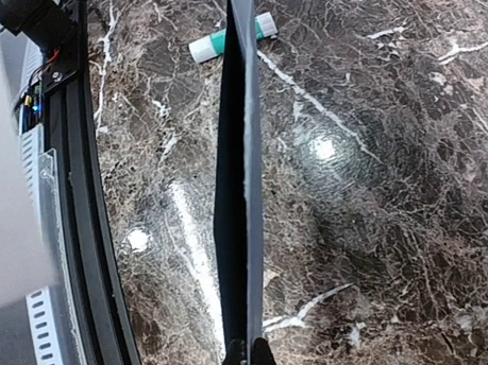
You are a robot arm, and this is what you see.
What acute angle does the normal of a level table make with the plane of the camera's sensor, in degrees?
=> 63
